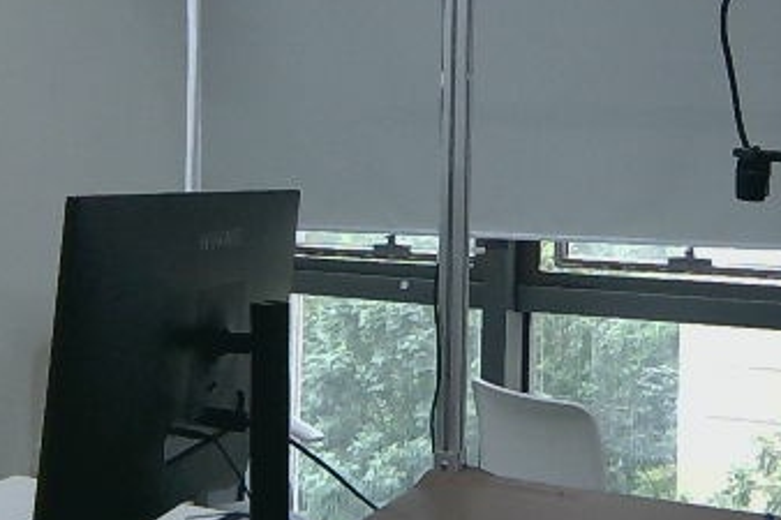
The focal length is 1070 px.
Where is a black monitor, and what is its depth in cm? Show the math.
Location: (165, 394)
Opposite edges: (159, 513), (170, 195)
Size in the image = sqrt((170 - 159)^2 + (513 - 195)^2) = 318 px
Physical size: about 31.4 cm
Distance = focal length * physical size / size in the image = 1070 * 31.4 / 318 = 105.7 cm
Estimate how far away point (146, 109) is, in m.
2.711
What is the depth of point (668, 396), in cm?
268.1
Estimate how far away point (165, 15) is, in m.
2.779
